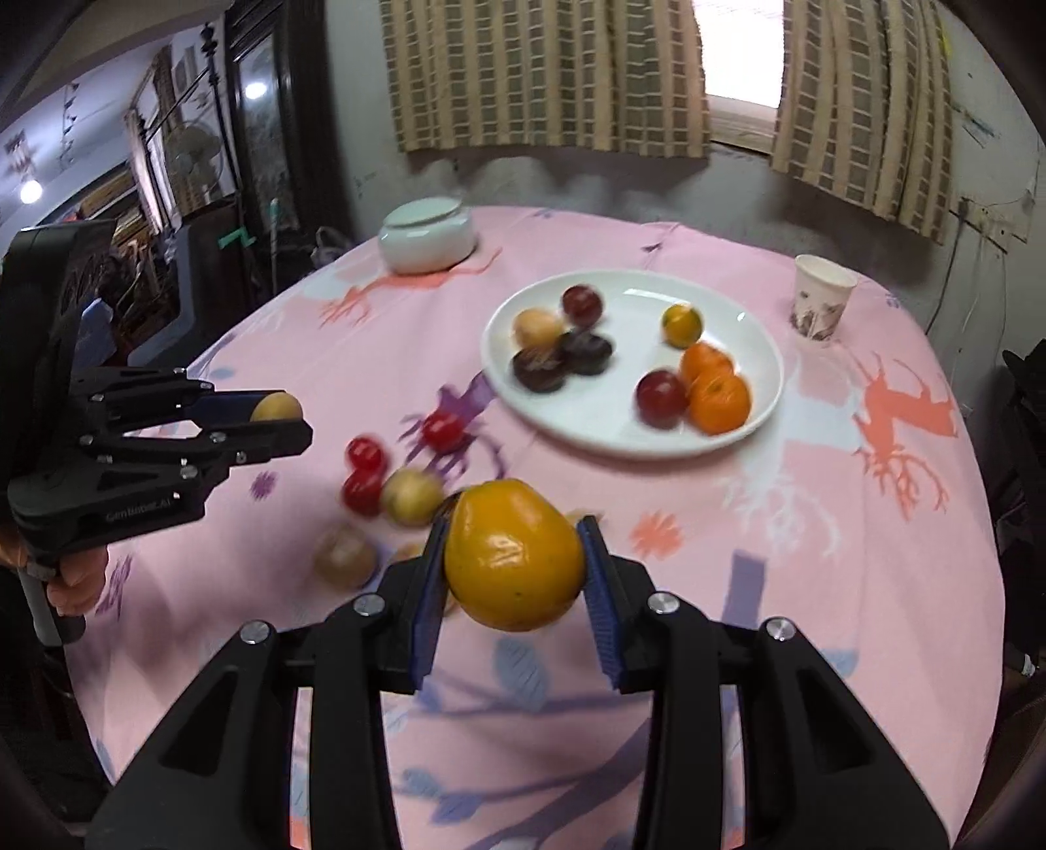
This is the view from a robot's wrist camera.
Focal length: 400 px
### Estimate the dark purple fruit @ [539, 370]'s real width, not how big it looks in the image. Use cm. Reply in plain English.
Side to side, the width of the dark purple fruit @ [539, 370] is about 4.1 centimeters.

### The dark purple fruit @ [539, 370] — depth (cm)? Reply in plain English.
By my estimate, the dark purple fruit @ [539, 370] is 30.1 centimeters from the camera.

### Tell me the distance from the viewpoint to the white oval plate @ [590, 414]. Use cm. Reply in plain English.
Seen from the camera, the white oval plate @ [590, 414] lies at a depth of 29.6 centimeters.

